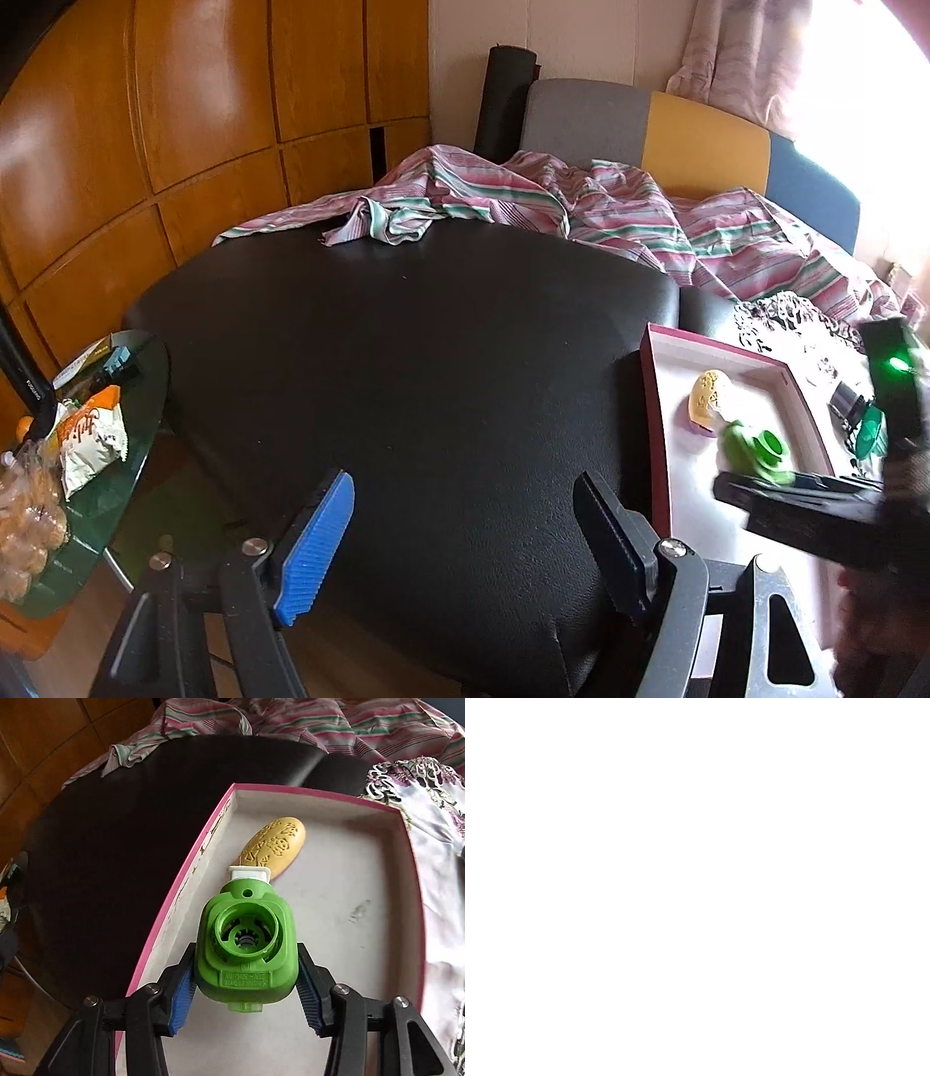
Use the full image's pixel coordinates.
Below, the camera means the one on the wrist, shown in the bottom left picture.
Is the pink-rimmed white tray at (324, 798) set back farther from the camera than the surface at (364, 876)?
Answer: yes
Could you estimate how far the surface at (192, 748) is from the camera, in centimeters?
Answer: I'd estimate 39.5 cm.
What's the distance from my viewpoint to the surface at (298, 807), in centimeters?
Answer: Around 20.6 cm.
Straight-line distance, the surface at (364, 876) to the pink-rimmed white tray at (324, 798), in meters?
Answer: Somewhere around 0.088 m.
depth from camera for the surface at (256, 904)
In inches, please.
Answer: The depth is 3.6 in.
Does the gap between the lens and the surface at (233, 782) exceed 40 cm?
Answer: no
